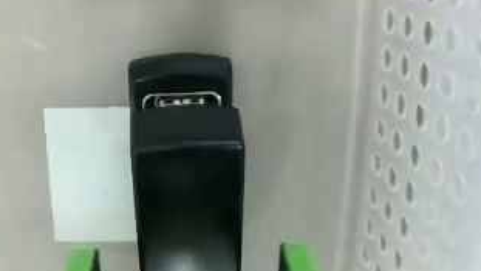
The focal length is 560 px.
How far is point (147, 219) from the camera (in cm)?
13.9
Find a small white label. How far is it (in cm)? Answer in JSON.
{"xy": [87, 172], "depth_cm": 19.0}
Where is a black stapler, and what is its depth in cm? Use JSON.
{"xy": [186, 233], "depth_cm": 14.1}
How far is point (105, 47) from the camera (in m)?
0.177
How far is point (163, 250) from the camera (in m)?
0.143
